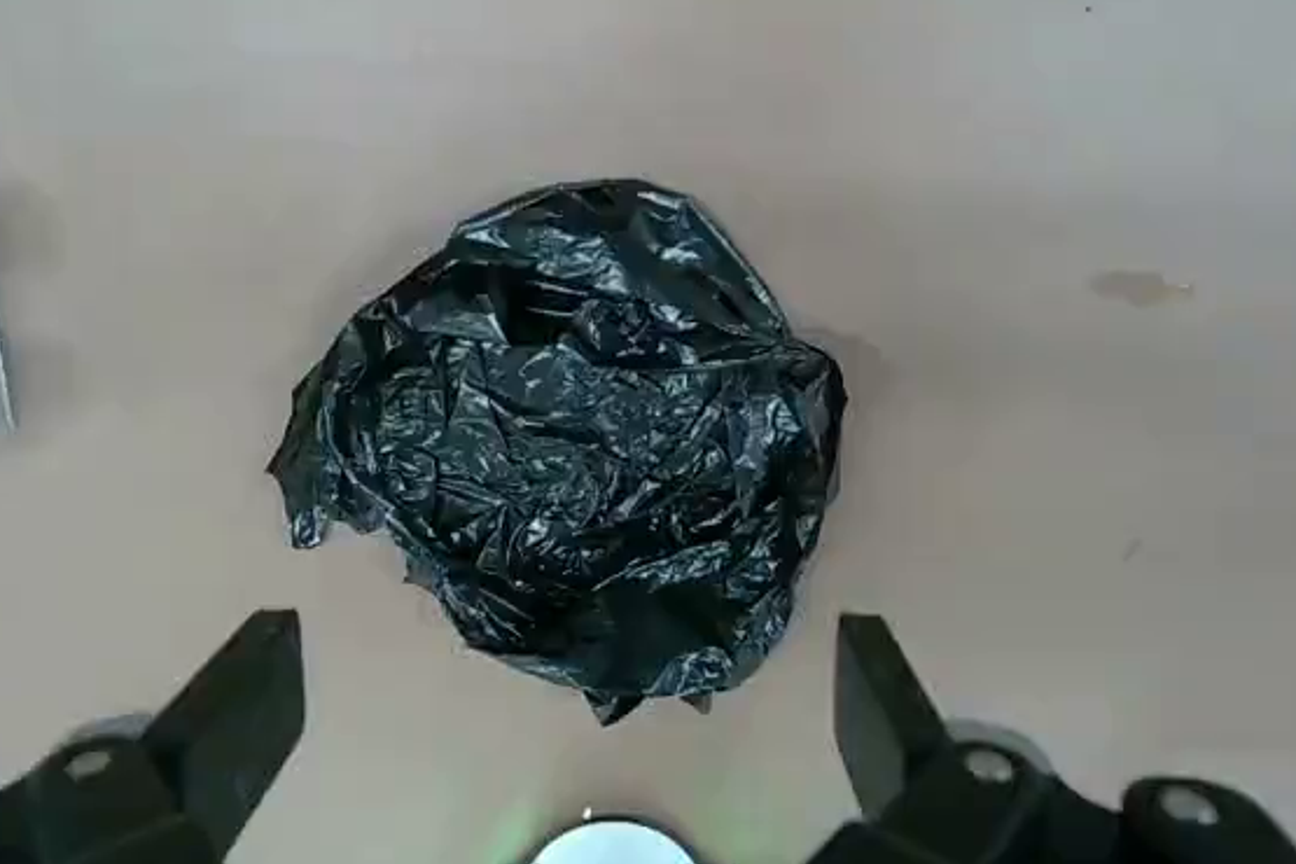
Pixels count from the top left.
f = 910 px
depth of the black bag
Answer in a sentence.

The camera sees the black bag at a depth of 63.8 centimeters.

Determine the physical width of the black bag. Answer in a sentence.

The real-world width of the black bag is close to 33.9 centimeters.

